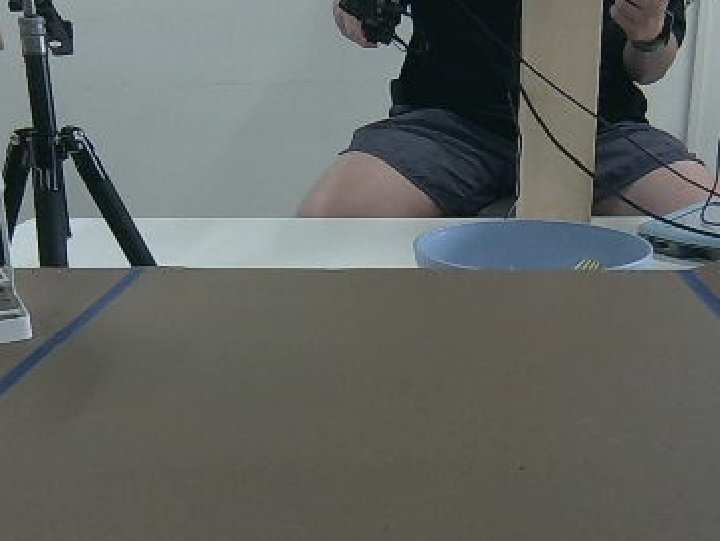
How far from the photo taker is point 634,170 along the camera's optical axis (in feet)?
4.768

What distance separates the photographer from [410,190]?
4.751ft

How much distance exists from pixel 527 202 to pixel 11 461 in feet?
3.176

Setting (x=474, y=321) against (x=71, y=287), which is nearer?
(x=474, y=321)

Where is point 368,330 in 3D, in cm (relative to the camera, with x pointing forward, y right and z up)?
(56.4, 0.5, -3.6)

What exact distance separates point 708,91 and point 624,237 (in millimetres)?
1853

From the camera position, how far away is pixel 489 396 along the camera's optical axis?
459mm

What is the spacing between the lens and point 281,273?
690 millimetres

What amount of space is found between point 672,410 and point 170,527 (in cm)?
23.9

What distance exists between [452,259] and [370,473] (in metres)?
0.458

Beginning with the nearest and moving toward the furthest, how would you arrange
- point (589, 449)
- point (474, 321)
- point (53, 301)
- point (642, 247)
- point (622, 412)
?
point (589, 449) → point (622, 412) → point (474, 321) → point (53, 301) → point (642, 247)

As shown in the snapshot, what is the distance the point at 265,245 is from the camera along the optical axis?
1229mm

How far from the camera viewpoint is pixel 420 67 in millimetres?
1626

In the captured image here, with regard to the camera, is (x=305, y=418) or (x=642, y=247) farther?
(x=642, y=247)

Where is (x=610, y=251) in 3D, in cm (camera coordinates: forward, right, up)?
(81.6, 21.7, 1.6)

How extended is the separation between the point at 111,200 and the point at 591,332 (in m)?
0.527

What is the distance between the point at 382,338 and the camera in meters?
0.547

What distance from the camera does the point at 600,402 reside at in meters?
0.448

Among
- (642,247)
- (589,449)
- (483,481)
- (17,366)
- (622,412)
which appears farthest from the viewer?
(642,247)

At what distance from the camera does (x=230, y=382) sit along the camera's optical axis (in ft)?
1.590

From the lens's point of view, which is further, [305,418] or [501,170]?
[501,170]

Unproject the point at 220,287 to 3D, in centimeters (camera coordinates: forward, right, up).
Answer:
(65.8, -9.7, -1.2)

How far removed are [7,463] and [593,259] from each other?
0.559 m
